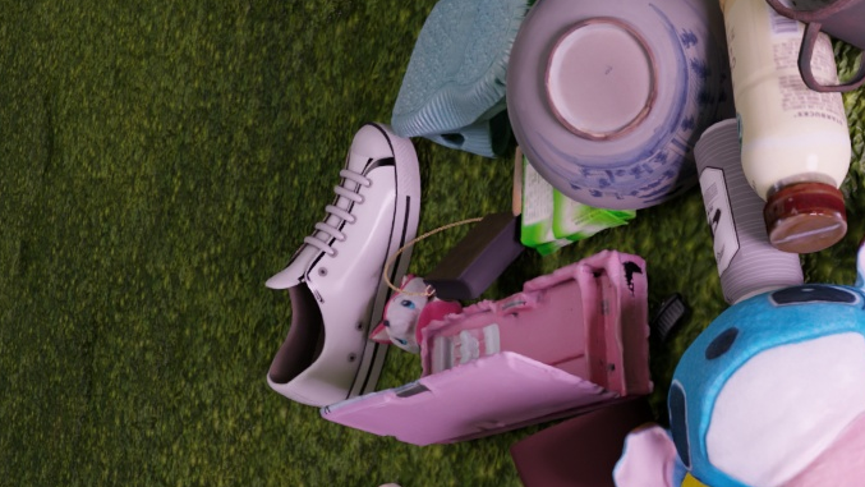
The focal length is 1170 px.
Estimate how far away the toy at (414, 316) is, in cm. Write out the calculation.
Edge pixels: (419, 276), (375, 342)
Real size across the line of sight ≈ 6.1 cm
Size in the image = √((419 - 375)² + (342 - 276)²) = 79 px
Depth = focal length · real size / size in the image = 1170 · 6.1 / 79 = 90.3 cm
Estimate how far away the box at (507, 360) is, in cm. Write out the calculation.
Edge pixels: (321, 412), (648, 320)
Real size across the line of sight ≈ 21.7 cm
Size in the image = √((648 - 321)² + (412 - 320)²) = 340 px
Depth = focal length · real size / size in the image = 1170 · 21.7 / 340 = 74.7 cm
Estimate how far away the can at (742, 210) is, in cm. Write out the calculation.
Edge pixels: (716, 123), (765, 292)
Real size across the line of sight ≈ 9.6 cm
Size in the image = √((765 - 716)² + (292 - 123)²) = 176 px
Depth = focal length · real size / size in the image = 1170 · 9.6 / 176 = 63.8 cm
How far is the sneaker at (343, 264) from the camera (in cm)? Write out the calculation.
Edge pixels: (375, 122), (303, 404)
Real size across the line of sight ≈ 23.9 cm
Size in the image = √((375 - 303)² + (404 - 122)²) = 291 px
Depth = focal length · real size / size in the image = 1170 · 23.9 / 291 = 96.1 cm
